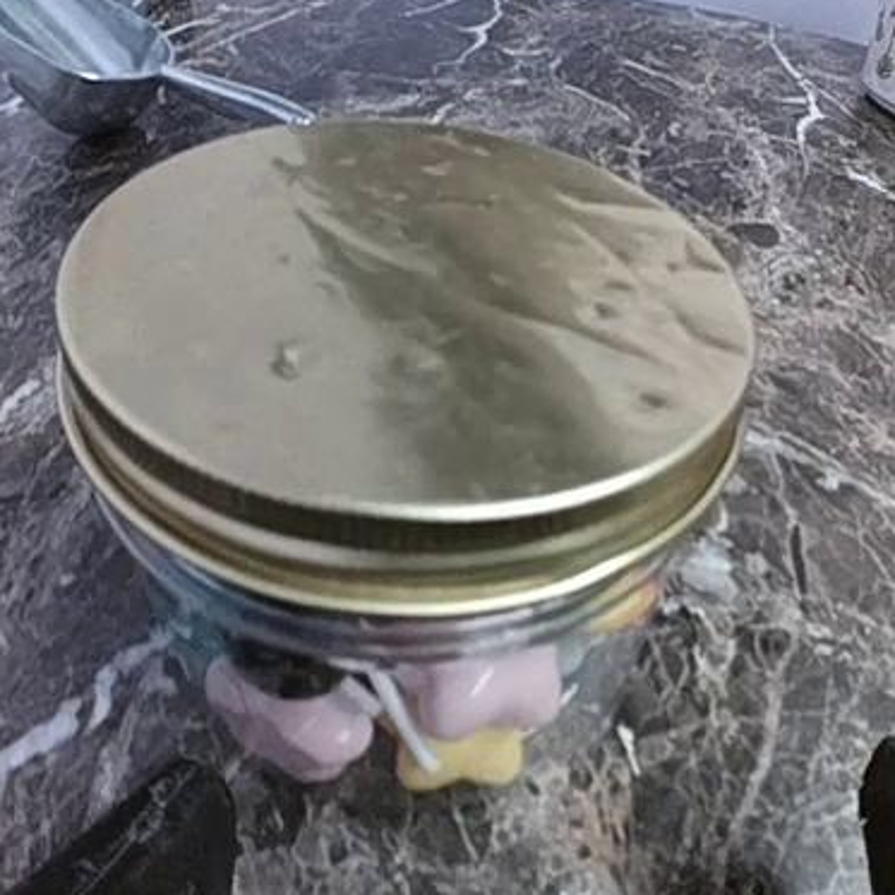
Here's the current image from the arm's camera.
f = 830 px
Question: Shove the metal scoop at pixel column 85, row 61 away from the lid at pixel column 399, row 356: does it go left or right in this picture?
(A) left (B) right
Answer: (A) left

Question: In a left-right flipped copy of this picture, which side would the lid at pixel column 399, row 356 be on relative to the metal scoop at pixel column 85, row 61, left or right?
(A) right (B) left
Answer: (B) left

